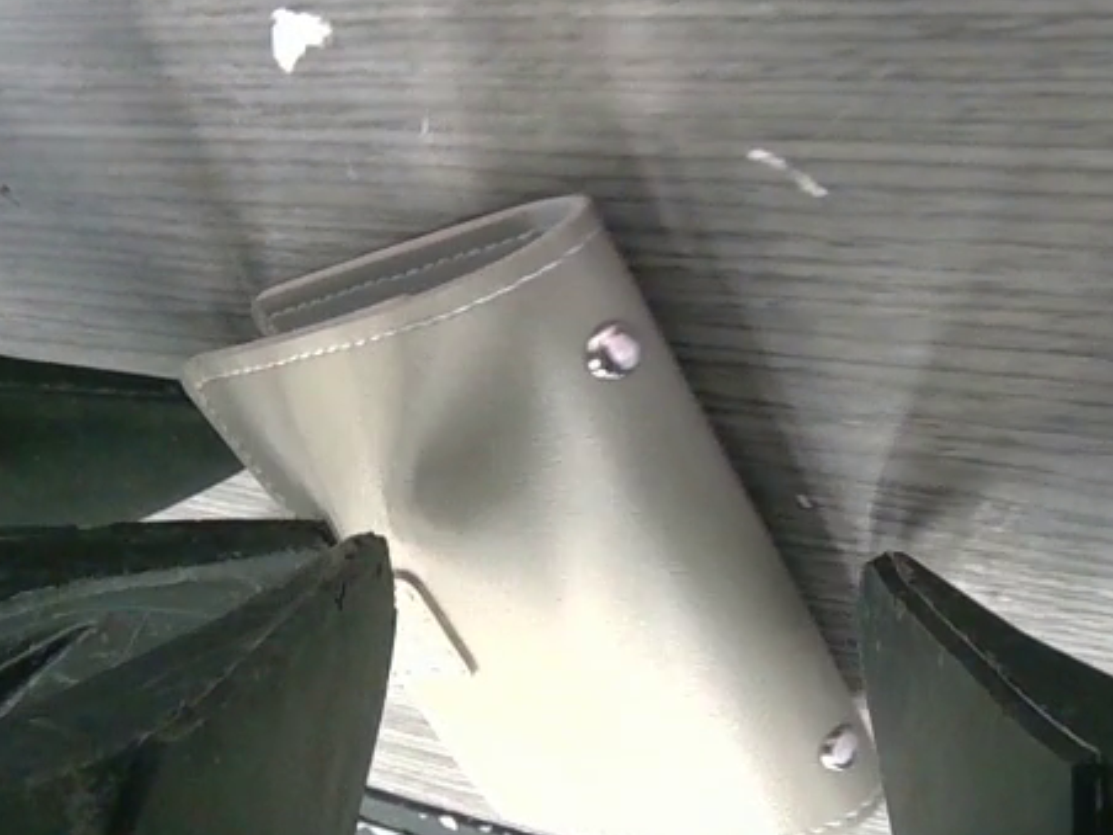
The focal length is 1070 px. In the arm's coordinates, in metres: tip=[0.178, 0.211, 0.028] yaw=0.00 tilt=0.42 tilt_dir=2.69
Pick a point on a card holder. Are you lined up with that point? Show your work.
Card holder: at (454, 407)
Spot straight below the gripper: (624, 558)
Error right in the picture ≈ -0.021 m
Error up in the picture ≈ 0.025 m
Picture right, in the arm's axes = (cos(yaw), sin(yaw)) = (cos(0.00), sin(0.00)) = (1.000, 0.000)
Picture up, in the arm's axes = (-sin(yaw), cos(yaw)) = (0.000, 1.000)
Move = error right * picture right + error up * picture up = -0.021 * (1.000, 0.000) + 0.025 * (0.000, 1.000) = (-0.021, 0.025) m
Goal = tip + move = (0.178, 0.211) + (-0.021, 0.025) = (0.157, 0.236) m
Distance to move = sqrt((-0.021)^2 + 0.025^2) = 0.033 m
Lined up (within 0.02 m)? 0.033 >= 0.02, so no
